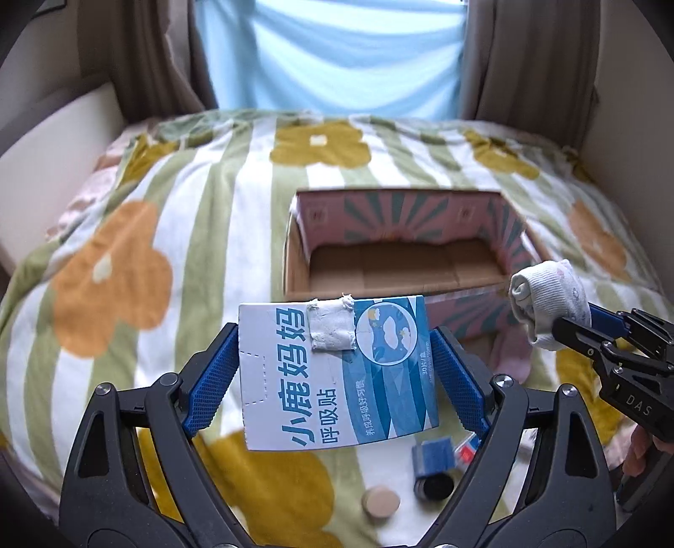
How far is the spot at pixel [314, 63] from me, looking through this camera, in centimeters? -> Estimated at 81.8 cm.
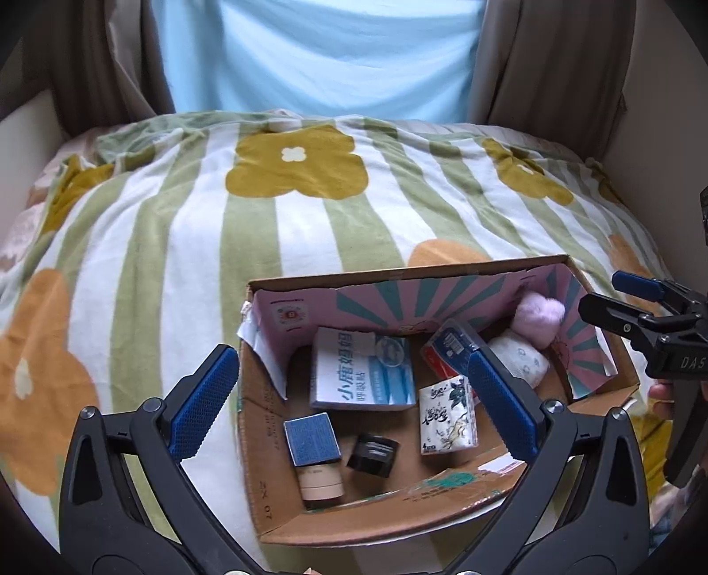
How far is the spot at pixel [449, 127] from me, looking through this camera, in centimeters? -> Estimated at 70.4 cm.
